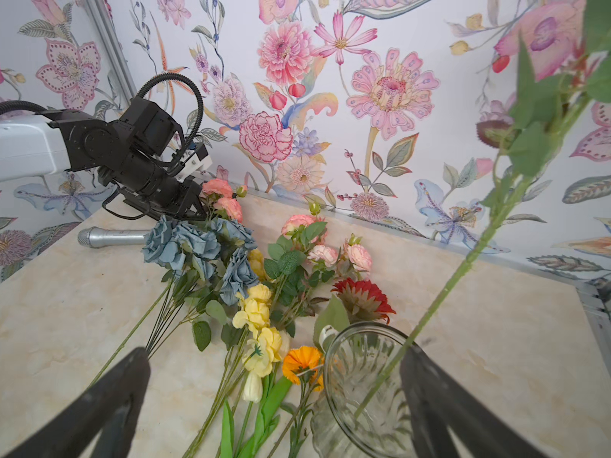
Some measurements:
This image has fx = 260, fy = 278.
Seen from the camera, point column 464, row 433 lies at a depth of 7.5cm.
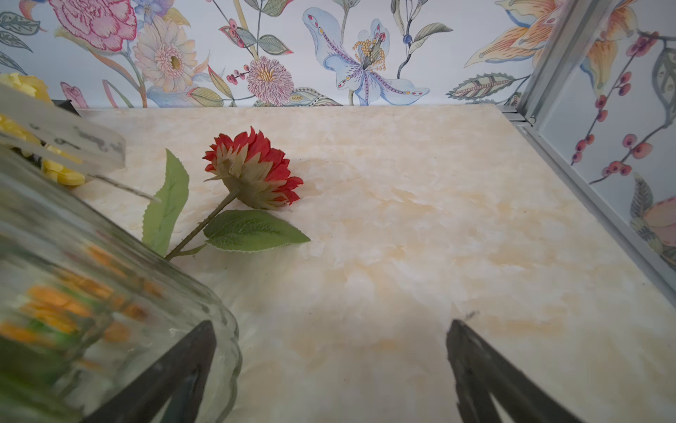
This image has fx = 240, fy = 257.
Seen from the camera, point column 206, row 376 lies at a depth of 9.0cm.
